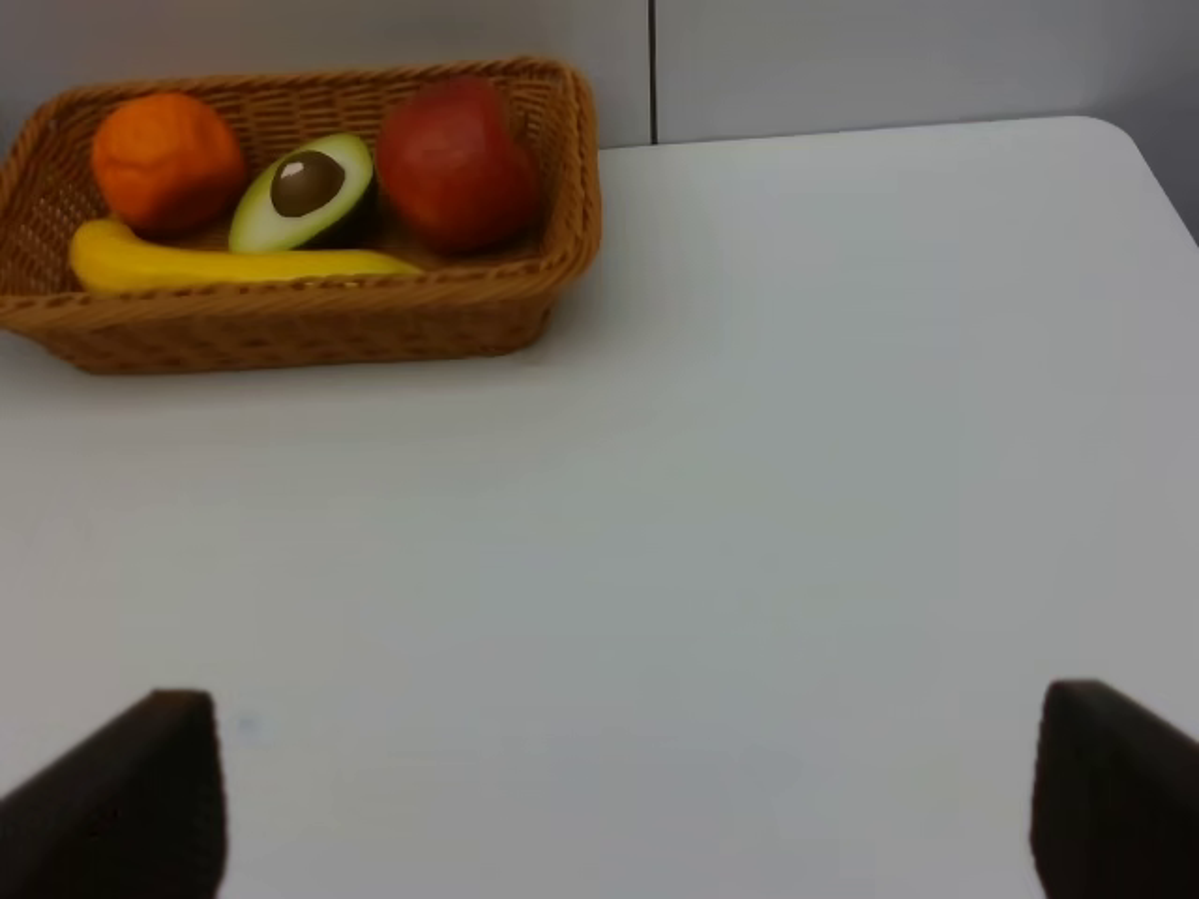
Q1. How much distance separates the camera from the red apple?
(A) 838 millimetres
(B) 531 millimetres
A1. B

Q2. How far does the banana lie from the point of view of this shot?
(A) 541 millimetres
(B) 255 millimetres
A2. A

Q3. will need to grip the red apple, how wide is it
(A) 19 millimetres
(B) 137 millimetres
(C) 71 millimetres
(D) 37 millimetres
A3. C

